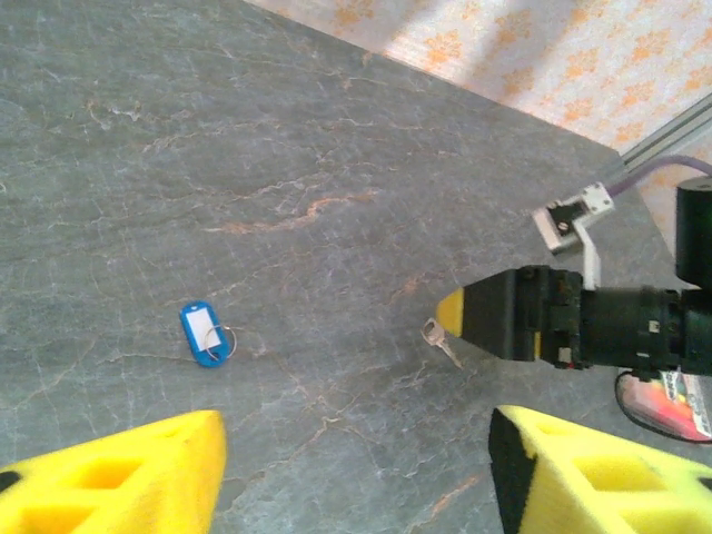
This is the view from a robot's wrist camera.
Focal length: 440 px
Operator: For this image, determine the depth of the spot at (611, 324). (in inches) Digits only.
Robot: 11.3
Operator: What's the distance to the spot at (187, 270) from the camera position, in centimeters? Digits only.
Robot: 31.2
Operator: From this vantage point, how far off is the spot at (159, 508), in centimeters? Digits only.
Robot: 6.7
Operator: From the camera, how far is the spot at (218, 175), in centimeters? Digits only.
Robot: 36.4
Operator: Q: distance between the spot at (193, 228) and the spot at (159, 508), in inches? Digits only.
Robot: 11.2
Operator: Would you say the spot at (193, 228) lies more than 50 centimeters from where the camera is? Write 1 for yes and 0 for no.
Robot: 0
